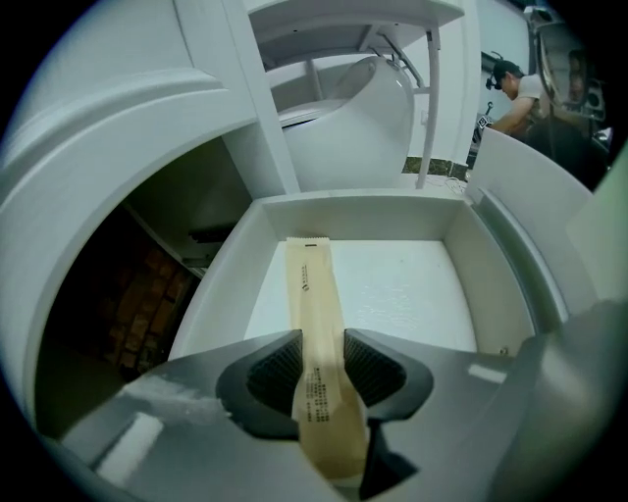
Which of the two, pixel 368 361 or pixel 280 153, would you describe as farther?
pixel 280 153

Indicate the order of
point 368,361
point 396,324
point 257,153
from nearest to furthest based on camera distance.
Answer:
point 368,361 → point 396,324 → point 257,153

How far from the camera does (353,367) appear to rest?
8.7 cm

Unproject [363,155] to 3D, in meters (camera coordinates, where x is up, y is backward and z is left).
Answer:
(0.302, -0.398, -0.144)

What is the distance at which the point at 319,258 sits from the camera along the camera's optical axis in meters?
0.15

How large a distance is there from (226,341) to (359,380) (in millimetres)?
115

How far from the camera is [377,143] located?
1.249 feet

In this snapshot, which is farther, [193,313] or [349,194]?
[349,194]

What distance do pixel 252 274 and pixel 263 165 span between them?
11.6cm

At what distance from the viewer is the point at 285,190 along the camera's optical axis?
164mm

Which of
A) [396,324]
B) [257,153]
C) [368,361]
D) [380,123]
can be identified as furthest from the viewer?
[380,123]

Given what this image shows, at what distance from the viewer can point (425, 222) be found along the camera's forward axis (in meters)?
0.14

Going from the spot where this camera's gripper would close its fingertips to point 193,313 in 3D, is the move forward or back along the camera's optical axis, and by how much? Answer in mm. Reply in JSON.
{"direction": "back", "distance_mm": 23}

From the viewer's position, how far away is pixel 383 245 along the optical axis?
0.16 m

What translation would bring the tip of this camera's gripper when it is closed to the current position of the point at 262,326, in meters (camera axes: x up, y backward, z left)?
(-0.016, -0.016, 0.059)

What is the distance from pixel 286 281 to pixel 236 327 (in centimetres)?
6.6

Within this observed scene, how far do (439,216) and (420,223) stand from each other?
0.02 meters

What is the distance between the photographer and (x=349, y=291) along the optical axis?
5.24 inches

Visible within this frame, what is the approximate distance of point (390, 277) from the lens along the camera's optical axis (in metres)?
0.14

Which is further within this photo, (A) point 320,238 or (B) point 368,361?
(A) point 320,238

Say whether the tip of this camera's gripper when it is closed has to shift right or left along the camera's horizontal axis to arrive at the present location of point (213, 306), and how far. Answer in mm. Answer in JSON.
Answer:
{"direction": "left", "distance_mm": 91}

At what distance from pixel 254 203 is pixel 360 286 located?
0.15 meters

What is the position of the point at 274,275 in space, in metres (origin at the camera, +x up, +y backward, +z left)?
(-0.024, -0.157, 0.046)

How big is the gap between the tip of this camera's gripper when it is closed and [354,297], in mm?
35

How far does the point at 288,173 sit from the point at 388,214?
0.13 meters

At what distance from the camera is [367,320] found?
4.54 inches

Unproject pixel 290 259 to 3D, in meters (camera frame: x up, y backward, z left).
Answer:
(-0.007, -0.153, 0.027)
